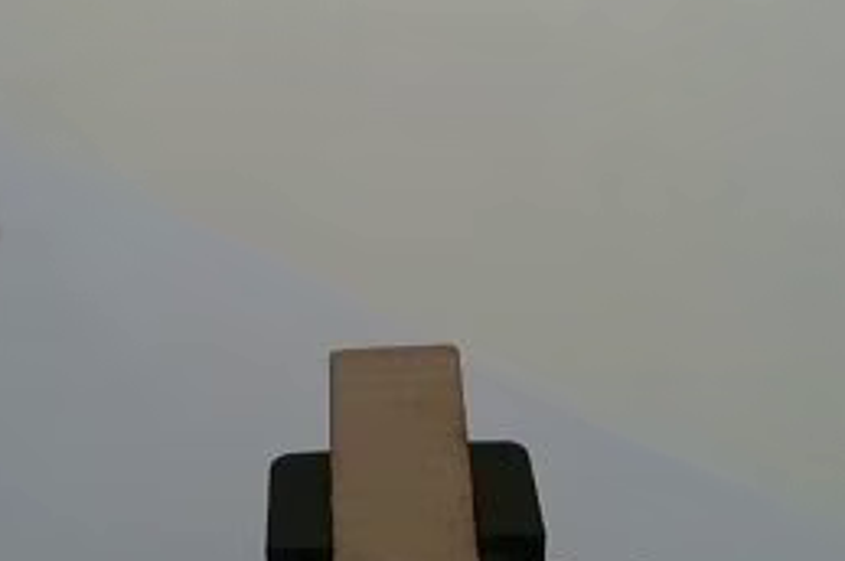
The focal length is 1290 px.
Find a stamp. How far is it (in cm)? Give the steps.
Pixel: (402, 533)
Endpoints: (330, 550), (480, 547)
Size in the image = √((480 - 330)² + (550 - 547)²) = 150 px
Actual size ≈ 1.7 cm
Depth = focal length · actual size / size in the image = 1290 · 1.7 / 150 = 14.6 cm
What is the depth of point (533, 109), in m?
0.300
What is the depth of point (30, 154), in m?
0.278
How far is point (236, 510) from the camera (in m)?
0.224
